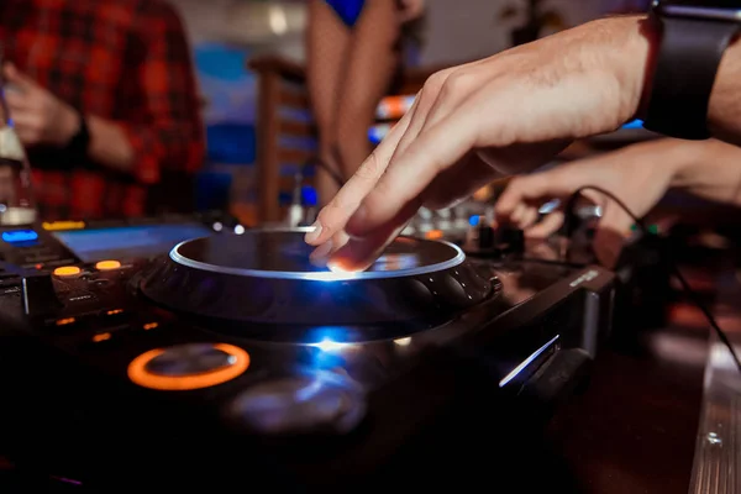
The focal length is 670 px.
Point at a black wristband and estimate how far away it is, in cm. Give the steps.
Pixel: (686, 75)
Endpoints: (669, 136), (700, 20)
Span in the image = sqrt((700 - 669)^2 + (136 - 20)^2) = 120 px
Real span ≈ 5.6 cm
Depth = focal length * real span / span in the image = 670 * 5.6 / 120 = 31.3 cm
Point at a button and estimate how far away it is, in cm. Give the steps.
Pixel: (301, 405)
Endpoints: (229, 409), (364, 400)
Span in the image = sqrt((364 - 229)^2 + (409 - 400)^2) = 135 px
Real span ≈ 4.4 cm
Depth = focal length * real span / span in the image = 670 * 4.4 / 135 = 21.8 cm
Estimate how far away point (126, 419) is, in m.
0.220
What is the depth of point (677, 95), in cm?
31.5
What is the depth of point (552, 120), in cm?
31.5
